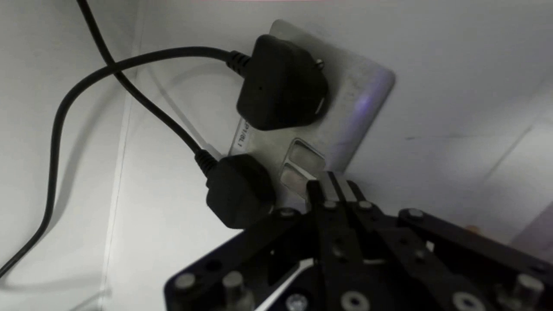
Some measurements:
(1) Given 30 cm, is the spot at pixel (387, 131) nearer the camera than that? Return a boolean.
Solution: True
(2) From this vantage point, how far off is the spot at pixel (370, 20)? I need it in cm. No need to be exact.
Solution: 15 cm.
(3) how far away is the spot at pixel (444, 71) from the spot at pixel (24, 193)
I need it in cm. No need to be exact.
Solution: 38 cm.
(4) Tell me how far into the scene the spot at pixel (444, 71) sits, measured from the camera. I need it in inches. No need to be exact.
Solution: 5 in.
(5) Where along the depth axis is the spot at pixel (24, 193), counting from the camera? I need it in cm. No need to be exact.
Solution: 30 cm.
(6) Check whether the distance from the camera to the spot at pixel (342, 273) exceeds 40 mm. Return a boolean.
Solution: True
